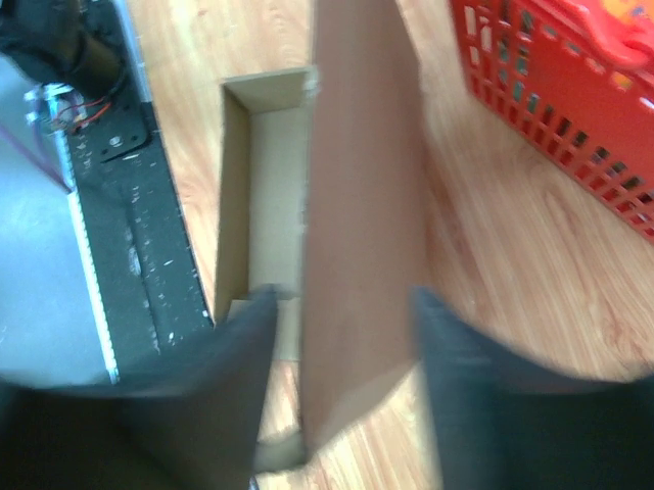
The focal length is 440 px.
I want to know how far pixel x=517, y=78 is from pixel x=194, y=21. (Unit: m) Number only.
0.387

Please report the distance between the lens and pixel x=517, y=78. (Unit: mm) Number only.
301

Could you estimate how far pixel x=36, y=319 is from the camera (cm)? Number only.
51.8

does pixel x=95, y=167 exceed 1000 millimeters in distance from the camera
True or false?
false

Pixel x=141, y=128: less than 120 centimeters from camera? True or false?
true

